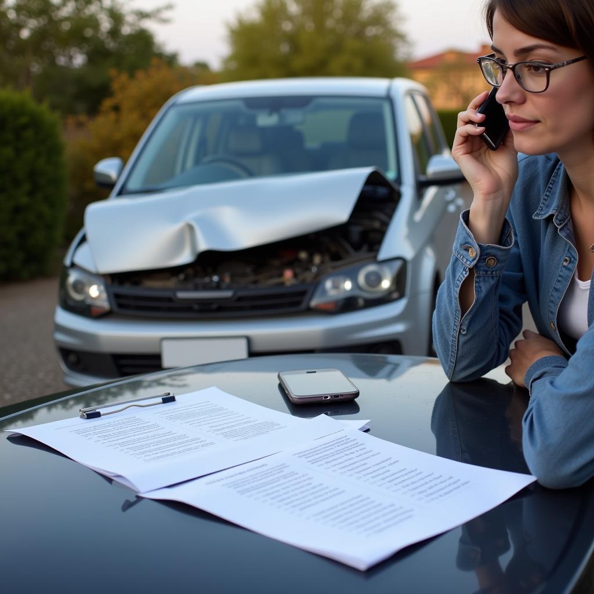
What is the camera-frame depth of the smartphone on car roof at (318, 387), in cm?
157.1
